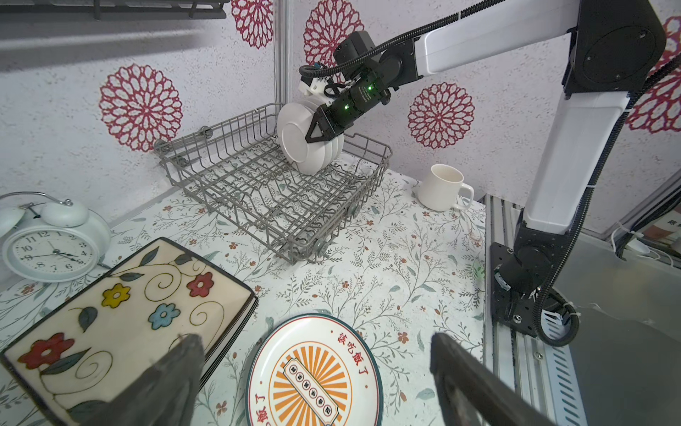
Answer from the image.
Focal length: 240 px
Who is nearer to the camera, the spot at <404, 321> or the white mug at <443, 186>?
Depth-wise, of the spot at <404, 321> and the white mug at <443, 186>, the nearer is the spot at <404, 321>.

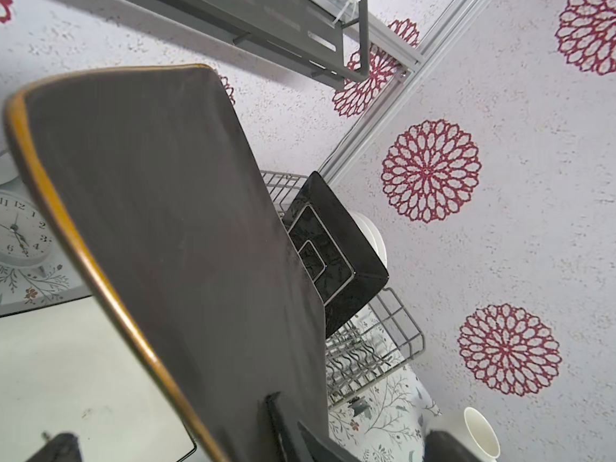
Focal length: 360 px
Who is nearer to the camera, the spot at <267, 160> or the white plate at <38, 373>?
Depth-wise, of the spot at <267, 160> and the white plate at <38, 373>, the nearer is the white plate at <38, 373>.

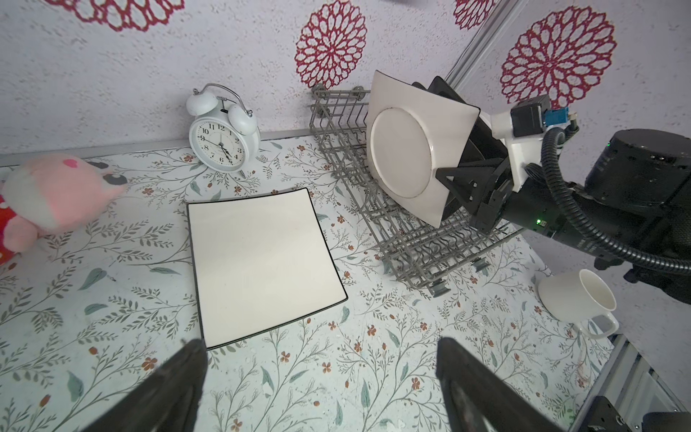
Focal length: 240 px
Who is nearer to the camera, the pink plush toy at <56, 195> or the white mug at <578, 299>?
Depth-wise, of the pink plush toy at <56, 195> and the white mug at <578, 299>, the nearer is the pink plush toy.

